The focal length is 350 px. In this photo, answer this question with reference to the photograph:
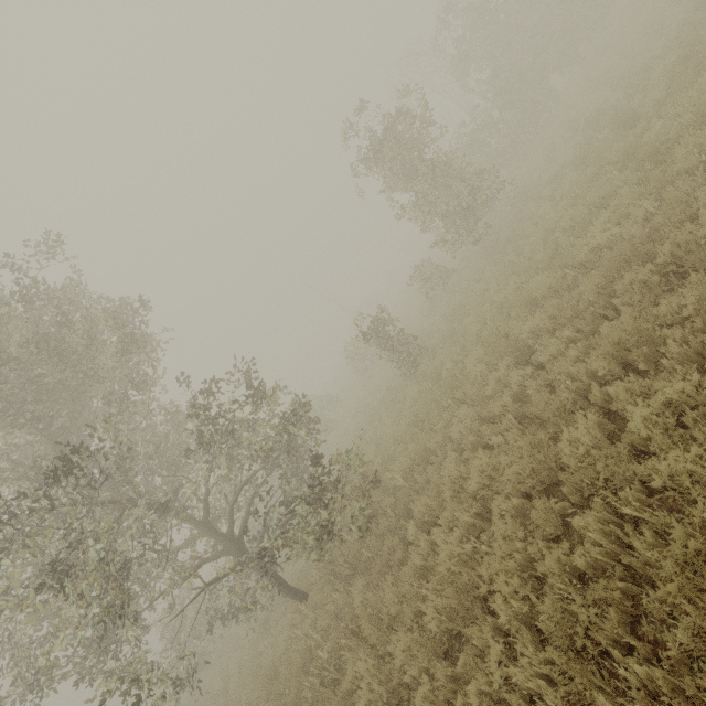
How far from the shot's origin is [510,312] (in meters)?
8.95

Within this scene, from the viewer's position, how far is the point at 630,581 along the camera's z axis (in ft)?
11.1

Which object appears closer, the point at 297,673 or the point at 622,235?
the point at 622,235

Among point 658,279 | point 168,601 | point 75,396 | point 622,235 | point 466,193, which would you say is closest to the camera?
point 658,279

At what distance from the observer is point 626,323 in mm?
4547

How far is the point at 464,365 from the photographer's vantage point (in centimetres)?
992

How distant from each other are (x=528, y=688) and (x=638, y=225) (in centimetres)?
694

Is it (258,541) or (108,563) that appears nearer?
(108,563)

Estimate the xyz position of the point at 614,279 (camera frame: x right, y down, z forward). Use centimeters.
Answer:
(424, -119, 571)

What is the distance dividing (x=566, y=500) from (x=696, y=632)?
2065mm

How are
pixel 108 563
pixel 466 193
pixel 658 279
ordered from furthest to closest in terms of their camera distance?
pixel 466 193, pixel 108 563, pixel 658 279

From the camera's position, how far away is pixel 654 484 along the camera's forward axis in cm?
324

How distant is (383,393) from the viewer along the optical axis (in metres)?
16.0

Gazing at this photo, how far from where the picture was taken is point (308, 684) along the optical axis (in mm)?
6613

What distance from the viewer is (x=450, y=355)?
1077 centimetres

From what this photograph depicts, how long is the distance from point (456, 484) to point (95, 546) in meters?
5.96

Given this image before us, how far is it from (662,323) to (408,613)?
18.1 ft

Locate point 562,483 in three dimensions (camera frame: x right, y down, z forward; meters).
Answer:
(2.85, 1.78, 4.81)

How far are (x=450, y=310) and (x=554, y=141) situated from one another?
8.11 meters

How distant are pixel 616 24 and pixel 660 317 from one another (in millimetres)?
21339

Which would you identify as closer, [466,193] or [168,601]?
[466,193]

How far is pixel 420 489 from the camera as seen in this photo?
26.3ft

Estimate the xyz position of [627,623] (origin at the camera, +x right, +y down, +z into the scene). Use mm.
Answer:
(2486, 2456, 3201)
